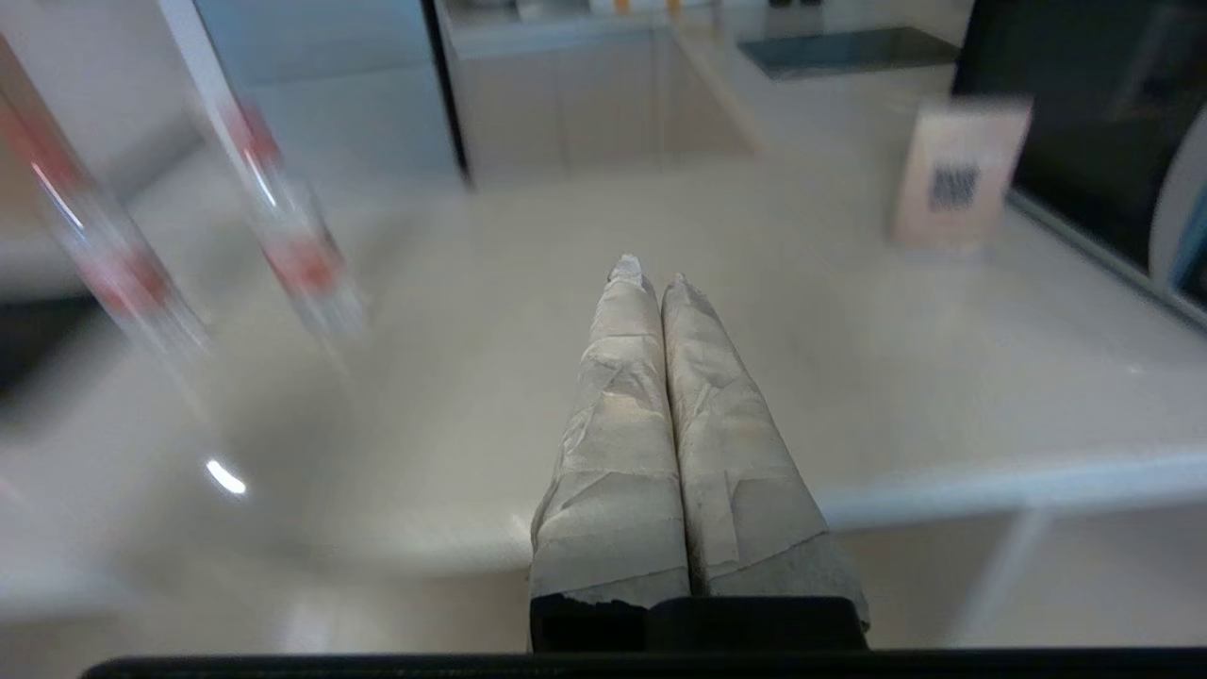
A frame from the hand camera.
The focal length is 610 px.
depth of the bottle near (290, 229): 545mm
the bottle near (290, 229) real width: 58mm
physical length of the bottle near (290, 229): 215mm
